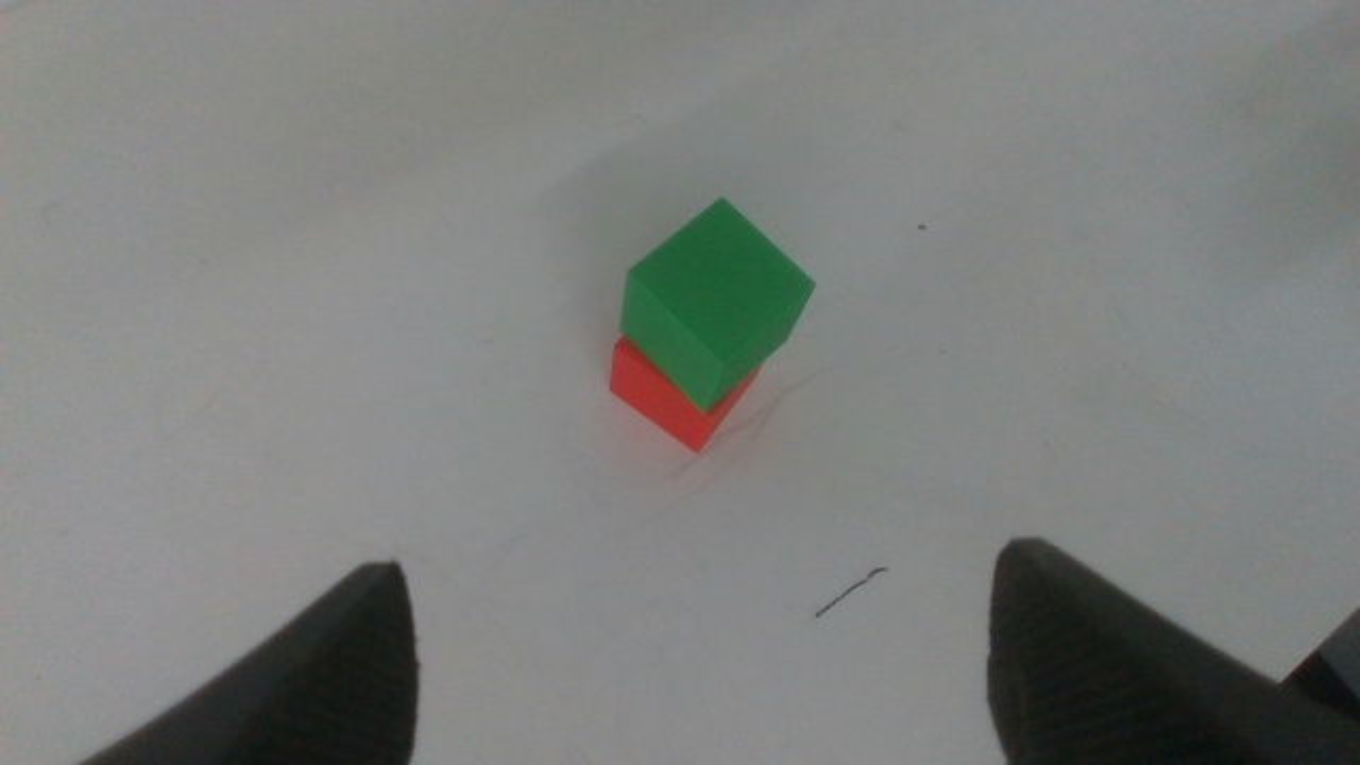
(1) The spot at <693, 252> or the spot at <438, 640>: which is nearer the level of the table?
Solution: the spot at <438, 640>
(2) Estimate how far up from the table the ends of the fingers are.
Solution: 28.2 centimetres
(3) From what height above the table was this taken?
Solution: 40.2 centimetres
